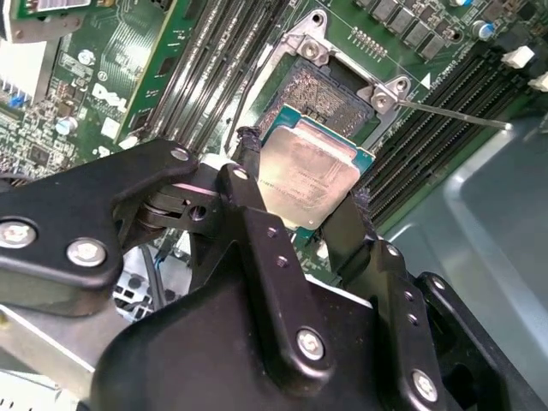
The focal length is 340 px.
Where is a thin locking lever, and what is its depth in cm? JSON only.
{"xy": [450, 113], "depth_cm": 14.0}
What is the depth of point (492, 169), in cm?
18.8
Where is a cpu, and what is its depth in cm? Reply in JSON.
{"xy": [311, 167], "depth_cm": 14.1}
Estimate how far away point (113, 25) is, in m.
0.172
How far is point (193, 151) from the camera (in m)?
0.206
